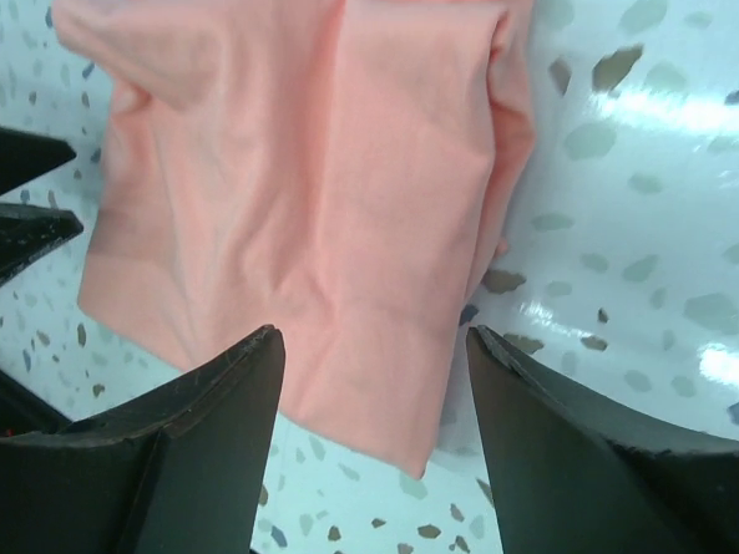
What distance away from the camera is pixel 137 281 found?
294 millimetres

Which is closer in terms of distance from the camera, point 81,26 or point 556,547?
point 556,547

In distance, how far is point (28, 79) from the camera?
376mm

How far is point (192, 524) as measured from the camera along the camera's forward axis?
79mm

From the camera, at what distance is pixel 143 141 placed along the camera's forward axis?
0.914 ft

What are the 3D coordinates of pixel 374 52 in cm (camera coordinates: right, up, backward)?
(0.2, 8.9, -19.3)

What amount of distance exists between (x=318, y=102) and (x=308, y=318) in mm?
100

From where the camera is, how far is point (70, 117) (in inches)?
14.12

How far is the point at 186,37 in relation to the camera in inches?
8.18

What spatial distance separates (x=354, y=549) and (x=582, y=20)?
0.988ft

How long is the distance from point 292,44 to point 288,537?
0.970 feet

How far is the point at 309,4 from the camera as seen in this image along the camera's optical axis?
208 millimetres

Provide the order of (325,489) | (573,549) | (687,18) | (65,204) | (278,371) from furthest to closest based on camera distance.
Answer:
(65,204)
(325,489)
(687,18)
(278,371)
(573,549)

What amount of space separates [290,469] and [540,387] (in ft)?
0.83

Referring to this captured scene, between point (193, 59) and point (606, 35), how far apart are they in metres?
0.17

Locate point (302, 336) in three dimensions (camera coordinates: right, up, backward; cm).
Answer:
(-3.3, -3.0, -24.4)

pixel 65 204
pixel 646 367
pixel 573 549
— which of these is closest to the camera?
pixel 573 549

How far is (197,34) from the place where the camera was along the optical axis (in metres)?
0.20

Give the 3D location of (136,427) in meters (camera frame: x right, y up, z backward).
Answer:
(-0.035, -0.023, -0.073)

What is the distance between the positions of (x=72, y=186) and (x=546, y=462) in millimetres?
400

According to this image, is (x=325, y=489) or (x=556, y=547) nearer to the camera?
(x=556, y=547)

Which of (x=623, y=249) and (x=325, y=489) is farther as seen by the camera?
(x=325, y=489)

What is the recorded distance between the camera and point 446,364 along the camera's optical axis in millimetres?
208
